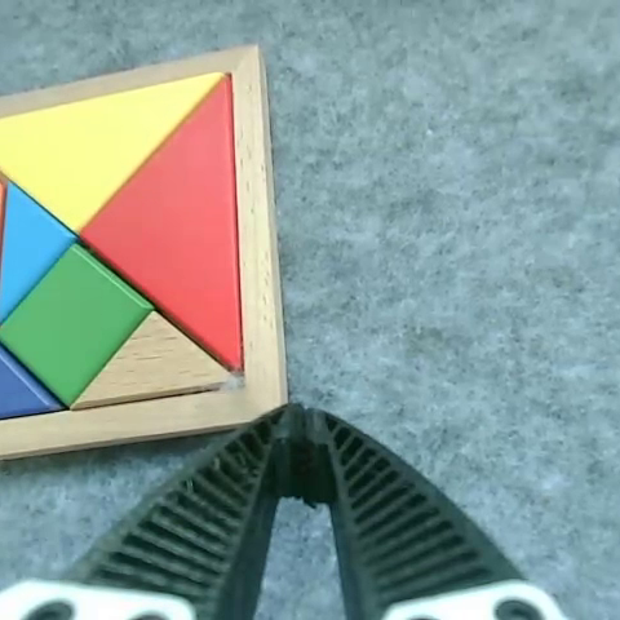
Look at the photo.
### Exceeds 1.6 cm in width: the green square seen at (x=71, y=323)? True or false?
true

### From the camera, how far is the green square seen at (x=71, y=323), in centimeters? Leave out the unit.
16.0

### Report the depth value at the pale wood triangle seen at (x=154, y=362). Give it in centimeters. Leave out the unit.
15.2

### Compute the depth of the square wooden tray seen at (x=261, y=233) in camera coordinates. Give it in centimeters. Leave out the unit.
15.9

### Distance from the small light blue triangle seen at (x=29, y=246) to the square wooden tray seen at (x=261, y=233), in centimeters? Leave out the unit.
7.0

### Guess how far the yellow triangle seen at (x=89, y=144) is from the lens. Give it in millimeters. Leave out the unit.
178

